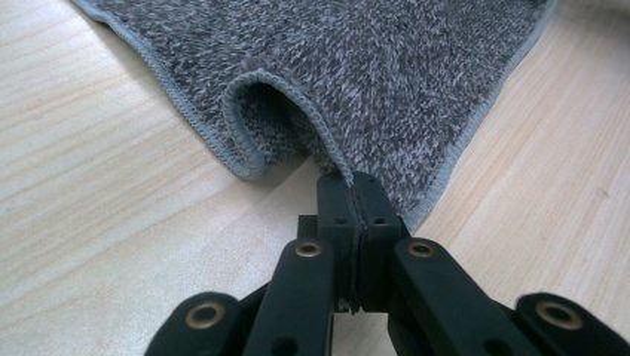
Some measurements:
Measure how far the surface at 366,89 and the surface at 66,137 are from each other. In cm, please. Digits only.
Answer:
11.2
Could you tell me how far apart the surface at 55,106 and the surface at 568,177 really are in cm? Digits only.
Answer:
21.5
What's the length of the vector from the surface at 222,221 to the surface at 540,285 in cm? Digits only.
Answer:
11.7
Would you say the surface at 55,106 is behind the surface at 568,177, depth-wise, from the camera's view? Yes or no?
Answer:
No
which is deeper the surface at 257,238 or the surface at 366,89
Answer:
surface at 366,89
